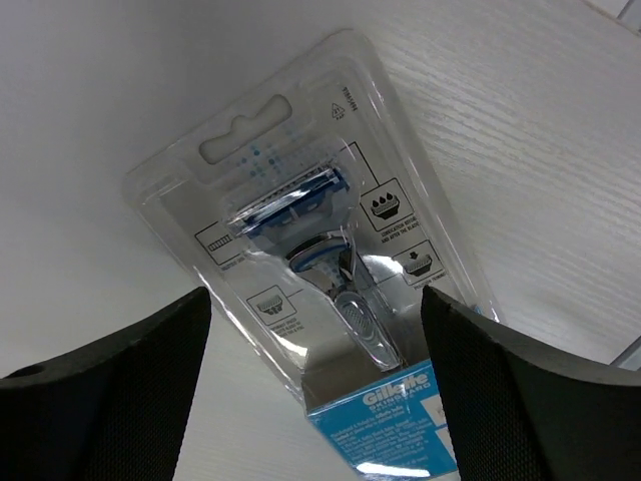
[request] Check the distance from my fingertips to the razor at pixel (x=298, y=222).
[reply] 2.8 cm.
